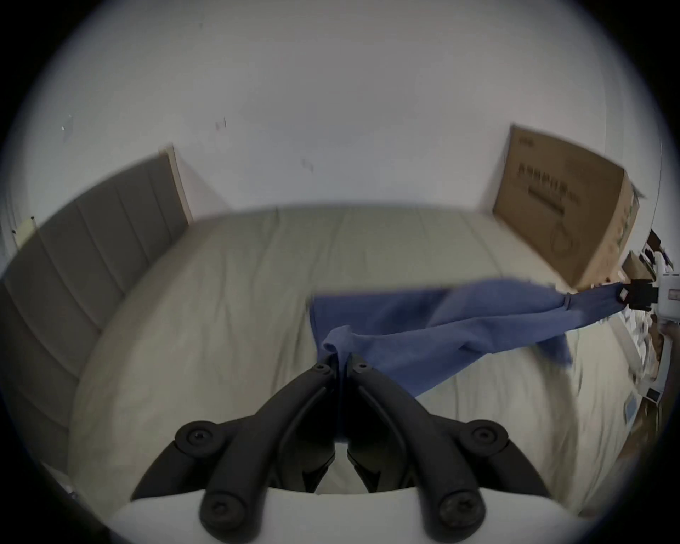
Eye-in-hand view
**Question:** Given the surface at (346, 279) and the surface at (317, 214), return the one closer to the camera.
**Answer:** The surface at (346, 279) is nearer the lens.

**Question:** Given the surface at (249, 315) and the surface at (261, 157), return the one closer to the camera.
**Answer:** The surface at (249, 315) is nearer the lens.

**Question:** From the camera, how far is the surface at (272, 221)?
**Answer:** That's 66.2 cm.

